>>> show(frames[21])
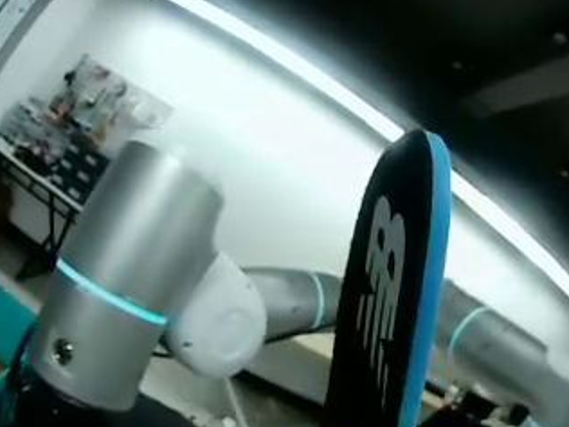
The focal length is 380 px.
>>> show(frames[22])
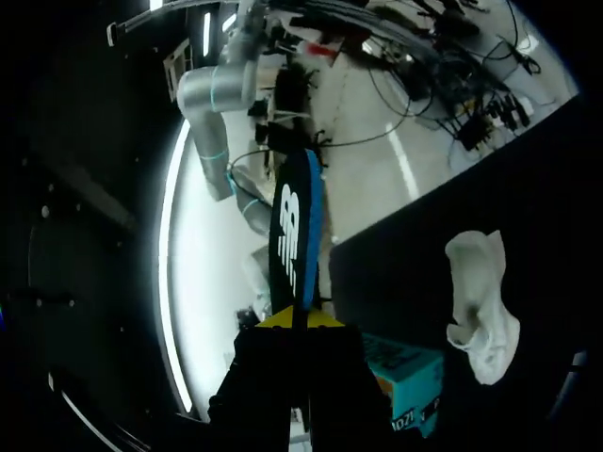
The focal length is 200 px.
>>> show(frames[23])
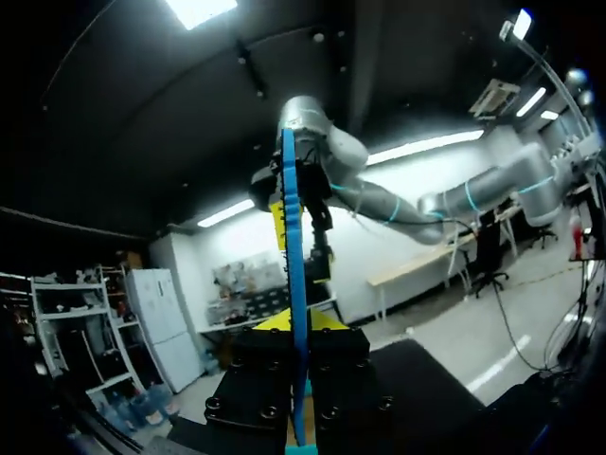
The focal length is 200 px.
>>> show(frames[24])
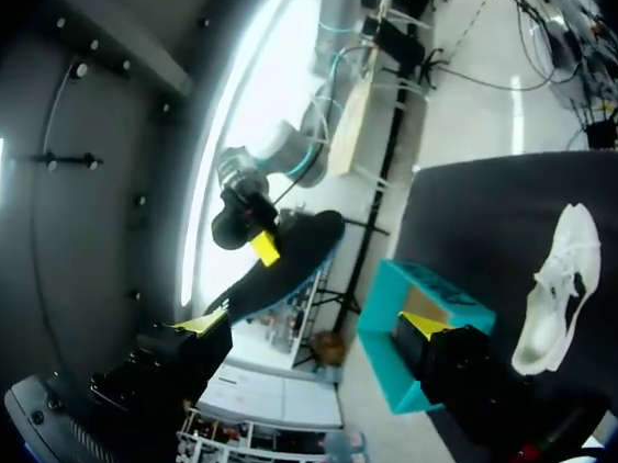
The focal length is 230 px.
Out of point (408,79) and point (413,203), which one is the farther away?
Point (408,79).
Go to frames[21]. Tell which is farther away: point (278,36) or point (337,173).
Point (337,173).
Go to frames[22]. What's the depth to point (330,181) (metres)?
Approximately 2.74 m.
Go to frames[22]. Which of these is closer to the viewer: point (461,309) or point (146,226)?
Point (461,309).
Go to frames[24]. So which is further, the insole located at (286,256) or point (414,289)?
Point (414,289).
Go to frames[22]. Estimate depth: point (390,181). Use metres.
Approximately 1.56 m.
